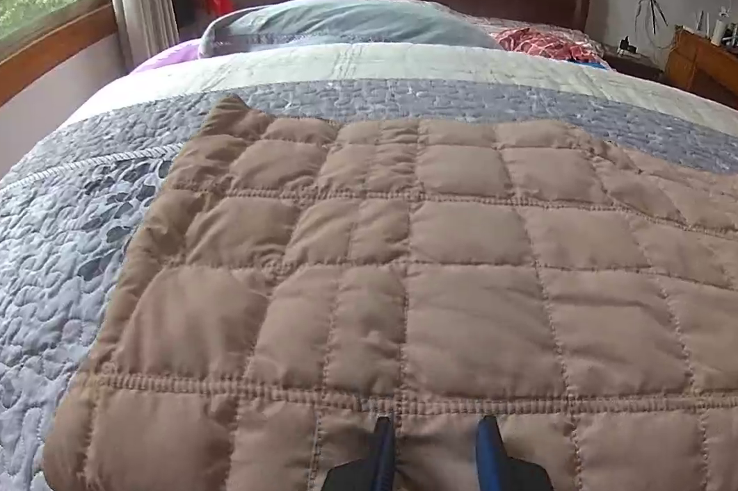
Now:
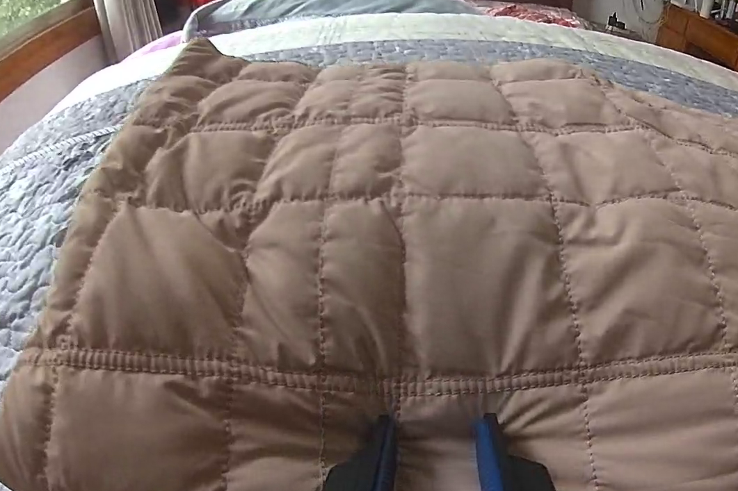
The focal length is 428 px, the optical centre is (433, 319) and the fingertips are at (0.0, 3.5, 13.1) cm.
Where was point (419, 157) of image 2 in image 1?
[424, 230]
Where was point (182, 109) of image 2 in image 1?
[217, 172]
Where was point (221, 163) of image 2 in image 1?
[253, 228]
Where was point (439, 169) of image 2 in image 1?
[441, 241]
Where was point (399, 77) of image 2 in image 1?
[412, 140]
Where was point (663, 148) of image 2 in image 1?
[640, 228]
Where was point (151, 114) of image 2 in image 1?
[189, 178]
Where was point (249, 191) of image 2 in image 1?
[278, 254]
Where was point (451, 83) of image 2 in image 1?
[458, 150]
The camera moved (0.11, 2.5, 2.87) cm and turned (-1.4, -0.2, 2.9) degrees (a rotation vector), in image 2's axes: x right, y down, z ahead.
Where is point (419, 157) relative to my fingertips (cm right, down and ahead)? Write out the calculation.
In image 1: (424, 230)
Lens distortion: too large to triangulate
Depth ≈ 15.0 cm
Right of the camera ≈ -0.5 cm
Down from the camera ≈ -6.0 cm
From the fingertips = (right, down, depth) - fingertips = (-0.5, -6.0, 15.0) - (0.0, 3.5, 13.1) = (-0.5, -9.5, 1.9) cm
If I closed now, would that point be between the fingertips? no
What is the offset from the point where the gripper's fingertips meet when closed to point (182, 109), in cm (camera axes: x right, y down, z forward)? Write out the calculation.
In image 1: (217, 172)
Lens distortion: too large to triangulate
Depth ≈ 15.7 cm
Right of the camera ≈ -11.8 cm
Down from the camera ≈ -9.9 cm
From the fingertips = (right, down, depth) - fingertips = (-11.8, -9.9, 15.7) - (0.0, 3.5, 13.1) = (-11.8, -13.4, 2.6) cm
If I closed now, would that point be between the fingertips? no
